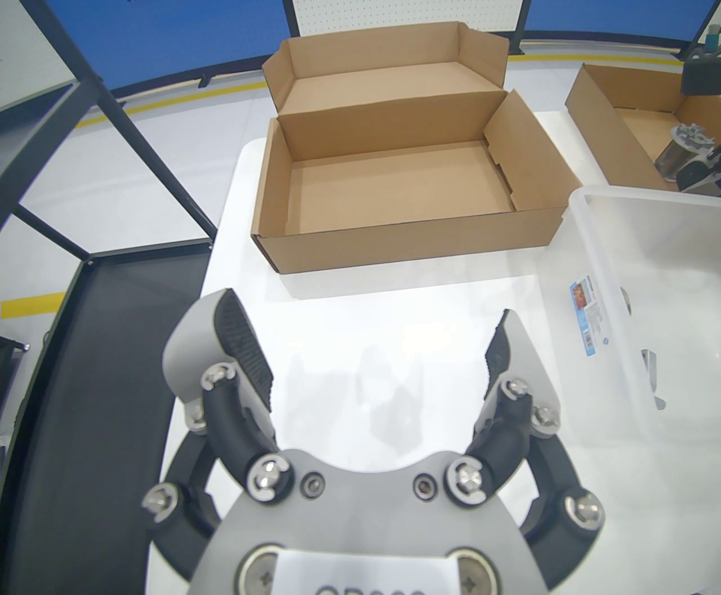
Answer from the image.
How far is the white counter at pixel (394,287) from where the picture was taken? Answer: Approximately 28.8 cm
From the camera, how far is pixel (323,307)? Answer: Approximately 28.4 cm
From where the camera stands, is pixel (475,382) or pixel (373,293) closer? Answer: Pixel (475,382)
Need to know if pixel (395,50) is further from the camera than pixel (360,489). Answer: Yes
Work out whether pixel (143,546) or pixel (404,457) is the more distant one. Answer: Pixel (143,546)
